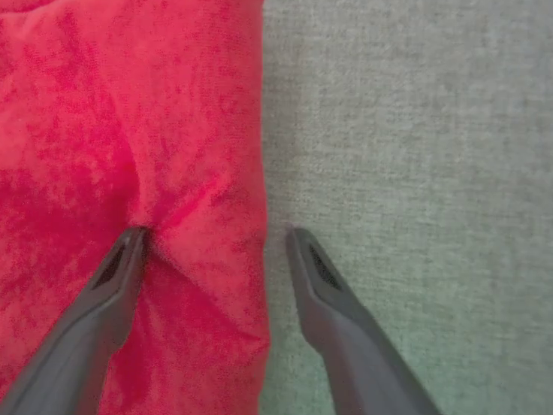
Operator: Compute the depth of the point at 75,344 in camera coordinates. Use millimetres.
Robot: Approx. 65 millimetres
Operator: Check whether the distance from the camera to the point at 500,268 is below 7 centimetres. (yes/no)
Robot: No
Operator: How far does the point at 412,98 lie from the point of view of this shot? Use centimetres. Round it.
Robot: Approx. 10 centimetres
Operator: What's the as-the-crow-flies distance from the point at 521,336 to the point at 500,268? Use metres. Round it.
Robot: Approx. 0.02 metres
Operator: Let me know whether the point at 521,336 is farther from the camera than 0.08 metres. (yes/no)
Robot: Yes
